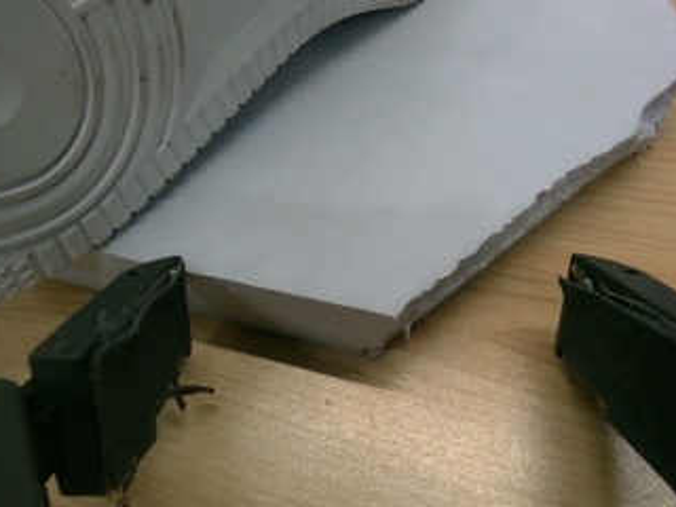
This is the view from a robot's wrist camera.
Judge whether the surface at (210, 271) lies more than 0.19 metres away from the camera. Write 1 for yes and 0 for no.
0
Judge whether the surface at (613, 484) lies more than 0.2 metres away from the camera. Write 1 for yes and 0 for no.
0
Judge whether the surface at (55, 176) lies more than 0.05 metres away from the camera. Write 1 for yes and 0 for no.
1
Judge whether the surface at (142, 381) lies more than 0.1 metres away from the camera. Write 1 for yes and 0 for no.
0
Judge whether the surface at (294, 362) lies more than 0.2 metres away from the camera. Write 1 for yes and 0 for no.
0
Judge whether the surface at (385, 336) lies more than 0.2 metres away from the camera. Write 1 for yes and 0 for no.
0
